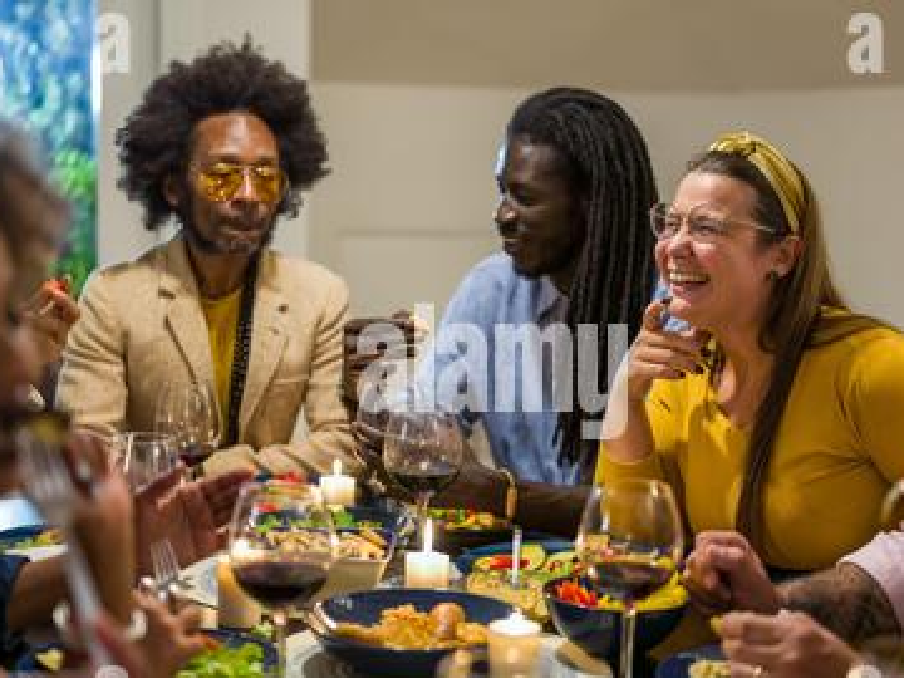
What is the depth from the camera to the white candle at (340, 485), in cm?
232.4
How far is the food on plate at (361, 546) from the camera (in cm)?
189.2
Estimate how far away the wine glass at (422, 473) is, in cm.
202.5
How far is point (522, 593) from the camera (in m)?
1.86
